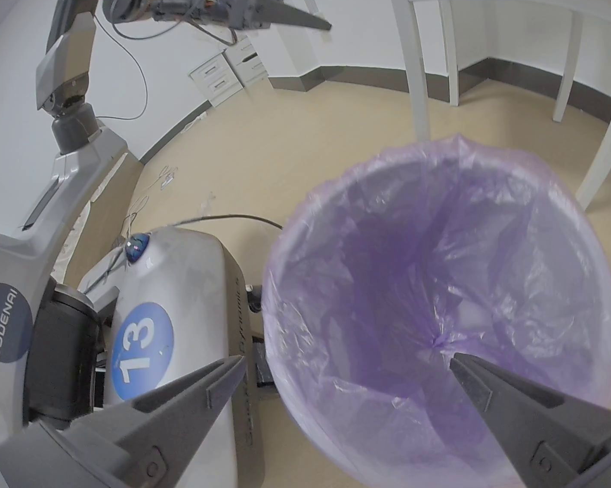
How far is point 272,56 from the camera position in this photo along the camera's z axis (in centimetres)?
110.7

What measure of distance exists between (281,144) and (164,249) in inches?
27.76

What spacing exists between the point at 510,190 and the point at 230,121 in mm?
1647

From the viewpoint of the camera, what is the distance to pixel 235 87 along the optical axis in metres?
2.05

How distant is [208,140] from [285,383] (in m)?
1.58

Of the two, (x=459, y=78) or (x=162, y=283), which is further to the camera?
(x=459, y=78)

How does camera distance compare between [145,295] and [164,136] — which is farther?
[164,136]

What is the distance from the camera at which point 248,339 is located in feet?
0.77

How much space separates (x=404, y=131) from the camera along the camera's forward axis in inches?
22.21

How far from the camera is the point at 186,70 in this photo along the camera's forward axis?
1813 millimetres

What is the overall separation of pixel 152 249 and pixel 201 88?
2.52 meters

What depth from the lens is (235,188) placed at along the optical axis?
2.615 feet

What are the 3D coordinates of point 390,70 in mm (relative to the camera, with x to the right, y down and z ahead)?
(290, -658, 668)

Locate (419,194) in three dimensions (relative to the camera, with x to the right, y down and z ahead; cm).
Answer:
(9.7, -4.4, 17.4)

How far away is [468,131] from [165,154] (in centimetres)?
230.9

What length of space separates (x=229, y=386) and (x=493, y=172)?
0.685 ft

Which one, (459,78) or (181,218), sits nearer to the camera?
(459,78)

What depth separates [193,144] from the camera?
151.0 centimetres

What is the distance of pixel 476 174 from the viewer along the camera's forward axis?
0.451 ft

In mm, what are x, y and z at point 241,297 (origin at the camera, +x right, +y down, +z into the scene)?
(-77, 62, 259)

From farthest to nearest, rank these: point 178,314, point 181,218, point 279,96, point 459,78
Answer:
1. point 279,96
2. point 181,218
3. point 459,78
4. point 178,314

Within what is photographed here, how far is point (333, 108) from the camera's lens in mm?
838

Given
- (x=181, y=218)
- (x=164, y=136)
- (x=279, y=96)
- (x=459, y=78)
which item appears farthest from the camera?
(x=164, y=136)
